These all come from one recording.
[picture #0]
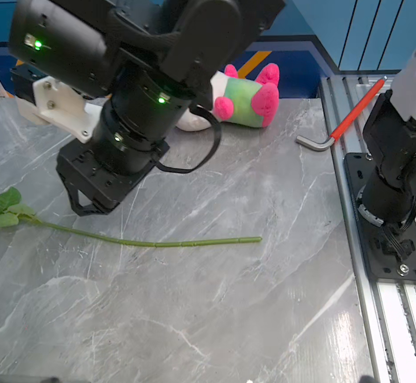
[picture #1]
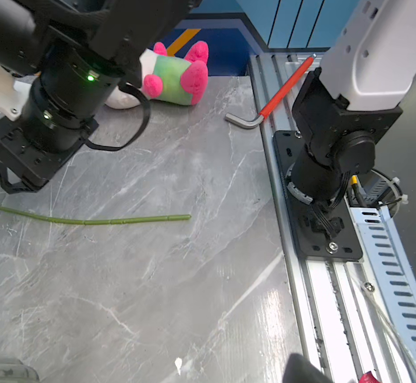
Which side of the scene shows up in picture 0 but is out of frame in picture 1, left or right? left
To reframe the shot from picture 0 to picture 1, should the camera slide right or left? right
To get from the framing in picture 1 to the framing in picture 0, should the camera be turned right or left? left
